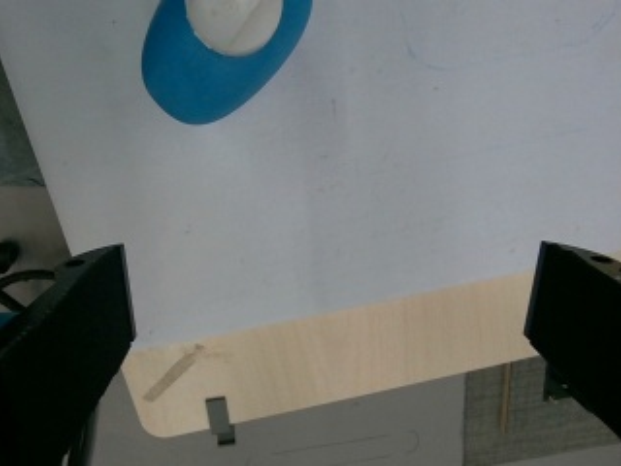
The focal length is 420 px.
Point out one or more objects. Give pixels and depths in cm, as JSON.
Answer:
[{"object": "bottle", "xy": [226, 53], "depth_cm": 15.1}]

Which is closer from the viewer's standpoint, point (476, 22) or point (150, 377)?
point (476, 22)

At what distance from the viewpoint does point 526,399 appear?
1.371 meters

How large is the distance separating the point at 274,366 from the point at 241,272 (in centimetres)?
10.6

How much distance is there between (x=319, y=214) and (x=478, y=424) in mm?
1298

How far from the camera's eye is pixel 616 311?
7.8cm

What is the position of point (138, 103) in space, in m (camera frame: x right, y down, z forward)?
(-0.133, -0.100, 0.316)

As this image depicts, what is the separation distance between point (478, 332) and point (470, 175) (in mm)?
164

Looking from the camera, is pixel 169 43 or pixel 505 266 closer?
pixel 169 43

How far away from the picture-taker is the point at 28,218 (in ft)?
3.160

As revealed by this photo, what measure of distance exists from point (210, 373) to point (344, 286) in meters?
0.155

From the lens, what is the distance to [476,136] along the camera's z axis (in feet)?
1.212

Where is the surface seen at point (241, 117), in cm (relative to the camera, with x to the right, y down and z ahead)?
(-5.5, -9.2, 33.3)

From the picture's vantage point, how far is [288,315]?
39.2cm

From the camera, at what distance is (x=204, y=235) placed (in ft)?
1.170

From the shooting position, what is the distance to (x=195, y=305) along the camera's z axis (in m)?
0.374

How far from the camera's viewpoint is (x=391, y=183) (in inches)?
14.54

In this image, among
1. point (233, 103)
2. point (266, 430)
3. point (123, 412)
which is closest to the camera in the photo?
point (233, 103)
